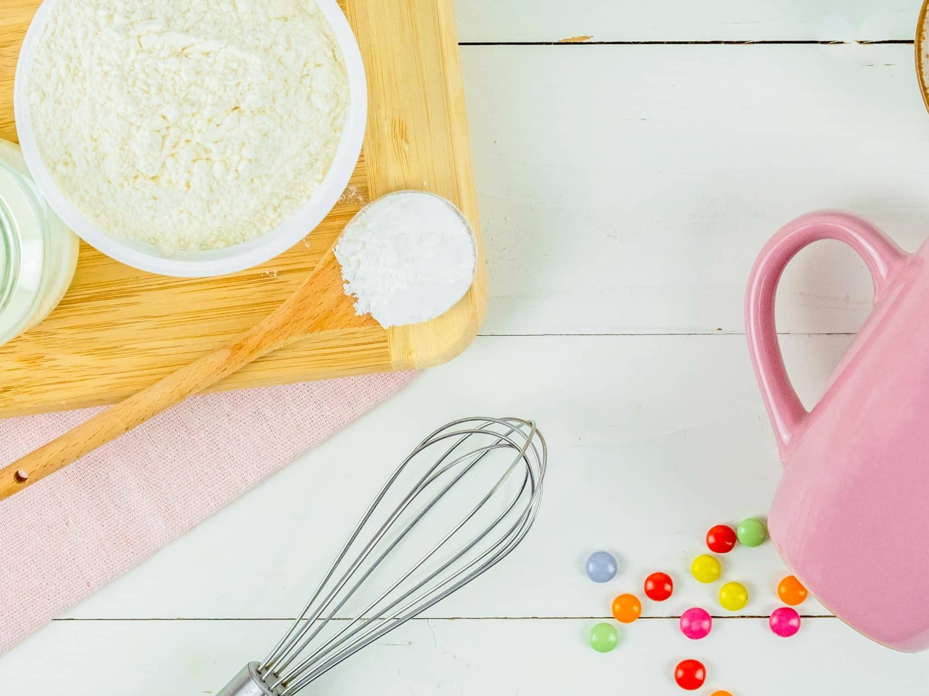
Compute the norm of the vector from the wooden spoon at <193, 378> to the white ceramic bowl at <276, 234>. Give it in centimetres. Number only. 6.5
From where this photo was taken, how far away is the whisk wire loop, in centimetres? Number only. 57.4
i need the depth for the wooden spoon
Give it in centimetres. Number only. 50.9
